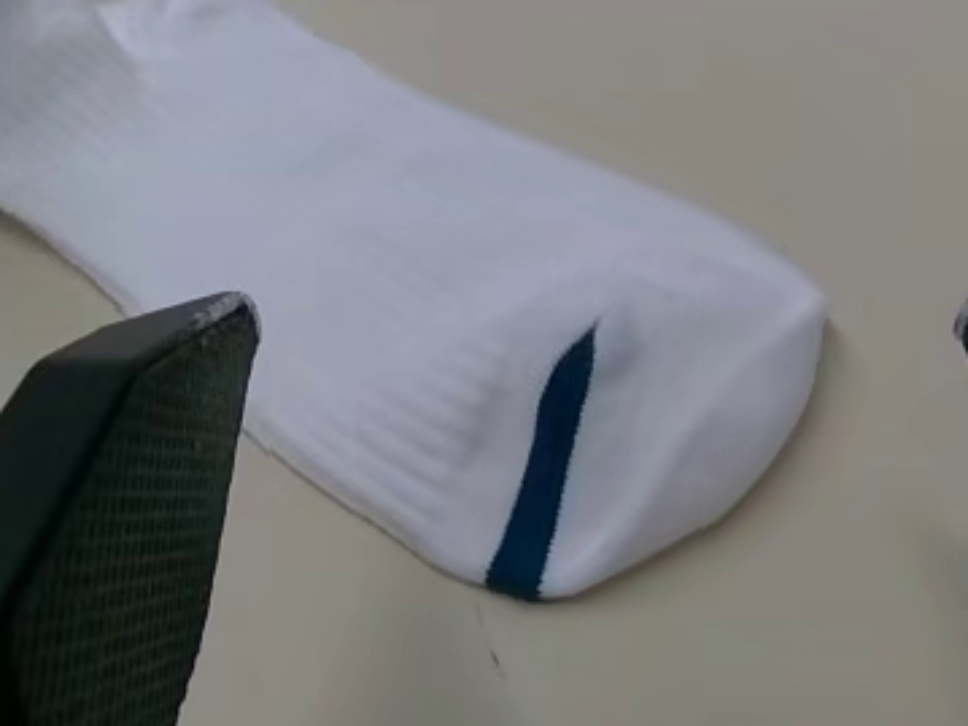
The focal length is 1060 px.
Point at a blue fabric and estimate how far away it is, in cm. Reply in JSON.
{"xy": [519, 565], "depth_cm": 14.4}
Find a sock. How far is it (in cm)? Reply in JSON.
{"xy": [532, 363], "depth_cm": 16.5}
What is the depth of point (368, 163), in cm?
21.1
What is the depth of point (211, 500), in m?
0.09
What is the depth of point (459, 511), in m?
0.15
